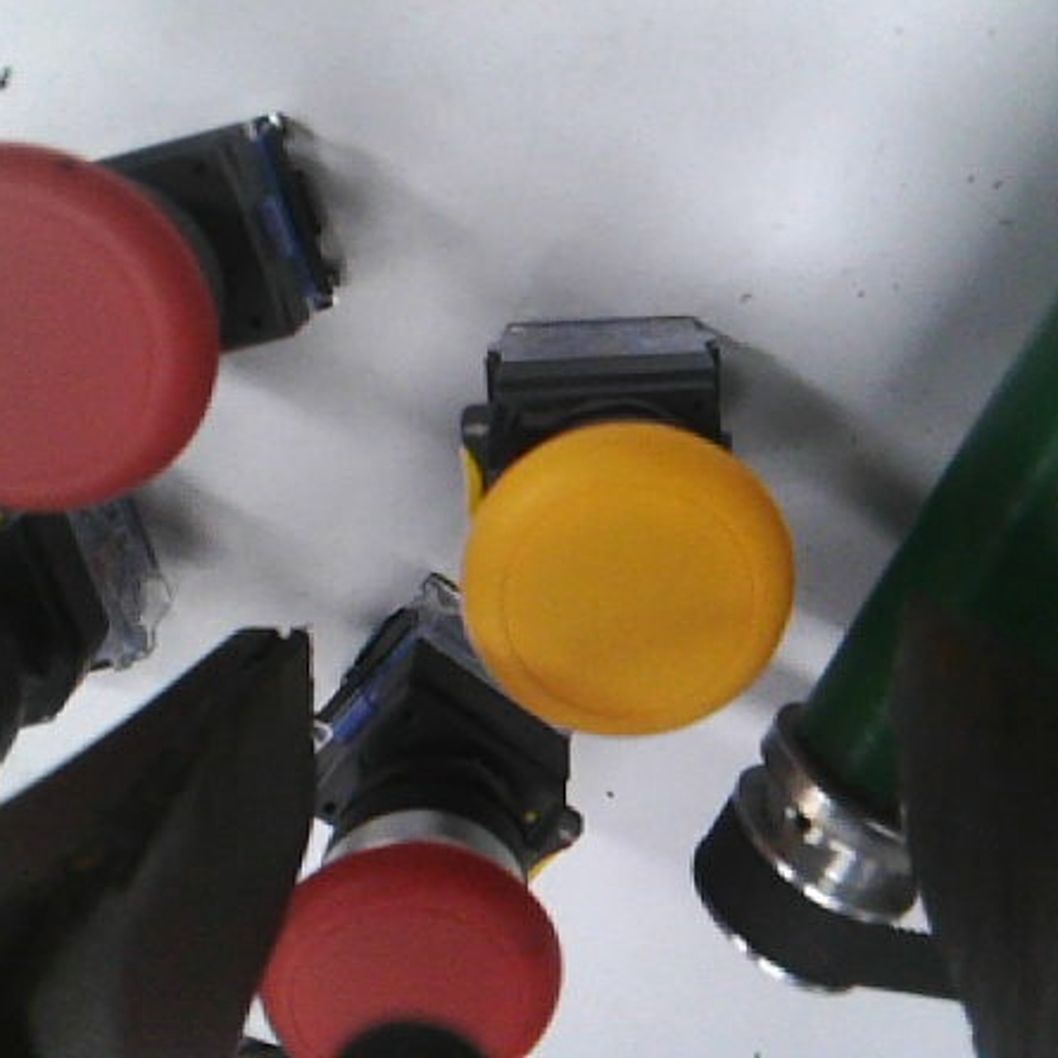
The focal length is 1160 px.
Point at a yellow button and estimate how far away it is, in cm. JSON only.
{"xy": [628, 569], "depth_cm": 13.0}
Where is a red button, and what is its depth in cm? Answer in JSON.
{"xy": [32, 315], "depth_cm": 12.0}
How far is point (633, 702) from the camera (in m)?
0.135
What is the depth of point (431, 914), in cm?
14.3
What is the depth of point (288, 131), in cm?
18.8
